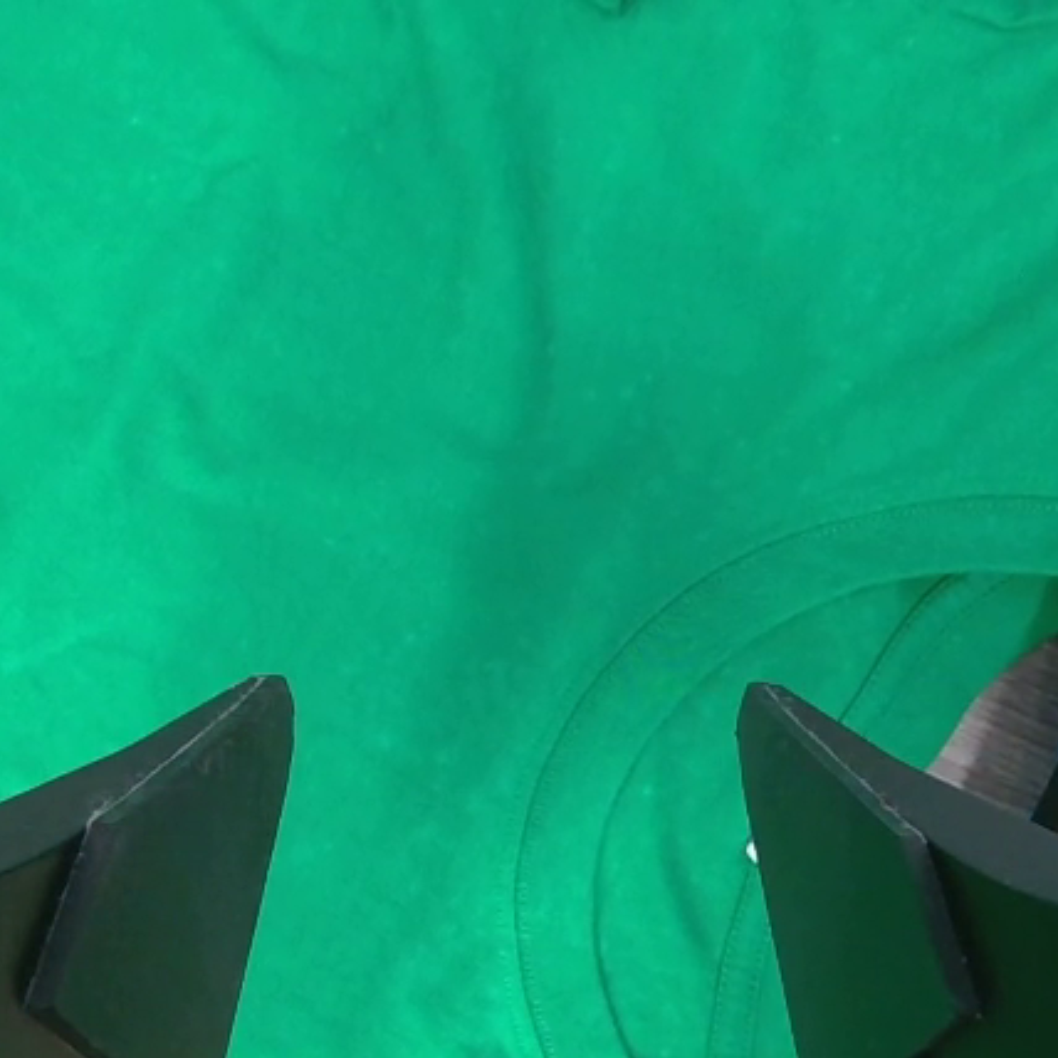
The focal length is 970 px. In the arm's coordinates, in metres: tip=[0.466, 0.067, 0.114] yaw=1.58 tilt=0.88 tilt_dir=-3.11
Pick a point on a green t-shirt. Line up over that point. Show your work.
Green t-shirt: pixel (520, 376)
Spot straight below the gripper: (527, 666)
Offset right in the image ≈ -0.001 m
Offset up in the image ≈ 0.072 m
Image right, in the arm's axes = (cos(yaw), sin(yaw)) = (cos(1.58), sin(1.58)) = (-0.009, 1.000)
Image up, in the arm's axes = (-sin(yaw), cos(yaw)) = (-1.000, -0.009)
Move = offset right × image right + offset up × image up = -0.001 × (-0.009, 1.000) + 0.072 × (-1.000, -0.009) = (-0.072, -0.002) m
Goal = tip + move = (0.466, 0.067) + (-0.072, -0.002) = (0.394, 0.065) m
Length of the move = √((-0.072)² + (-0.002)²) = 0.072 m
Lined up already (within 0.02 m)? 0.072 ≥ 0.02, so no
